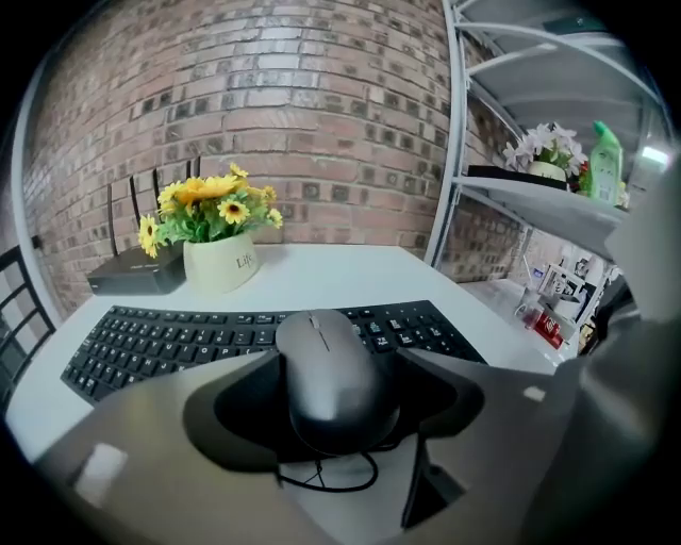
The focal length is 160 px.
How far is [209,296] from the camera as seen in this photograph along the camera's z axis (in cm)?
19.7

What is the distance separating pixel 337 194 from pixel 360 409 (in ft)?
1.460

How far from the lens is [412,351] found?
0.249 ft

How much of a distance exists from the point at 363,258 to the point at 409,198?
10.43 inches

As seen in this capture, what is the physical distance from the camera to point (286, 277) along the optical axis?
27.3 cm

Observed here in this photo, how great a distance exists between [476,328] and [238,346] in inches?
11.75

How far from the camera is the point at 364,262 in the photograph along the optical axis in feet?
1.214

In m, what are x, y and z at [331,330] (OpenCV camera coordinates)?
(-0.006, 0.039, 0.101)

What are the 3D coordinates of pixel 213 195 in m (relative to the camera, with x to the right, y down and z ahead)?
(-0.167, -0.100, 0.166)

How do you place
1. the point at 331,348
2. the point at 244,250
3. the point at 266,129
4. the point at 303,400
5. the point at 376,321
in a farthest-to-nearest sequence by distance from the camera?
the point at 266,129
the point at 244,250
the point at 376,321
the point at 331,348
the point at 303,400

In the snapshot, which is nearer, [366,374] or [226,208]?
[366,374]

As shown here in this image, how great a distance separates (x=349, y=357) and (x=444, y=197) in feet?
1.800

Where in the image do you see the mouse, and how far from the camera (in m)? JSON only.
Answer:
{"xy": [331, 373], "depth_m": 0.074}

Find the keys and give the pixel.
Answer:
[161, 341]

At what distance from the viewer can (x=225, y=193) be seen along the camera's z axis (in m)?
0.173

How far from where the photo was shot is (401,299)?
0.810ft

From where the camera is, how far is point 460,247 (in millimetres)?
605

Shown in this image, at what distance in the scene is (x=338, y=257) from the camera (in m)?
0.384

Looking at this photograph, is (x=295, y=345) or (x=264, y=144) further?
(x=264, y=144)
